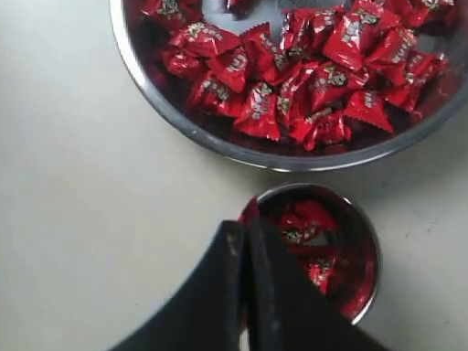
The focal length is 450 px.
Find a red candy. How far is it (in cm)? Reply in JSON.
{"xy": [257, 120], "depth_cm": 27.0}
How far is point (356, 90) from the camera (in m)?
0.267
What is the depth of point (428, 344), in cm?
25.6
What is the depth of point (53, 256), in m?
0.282
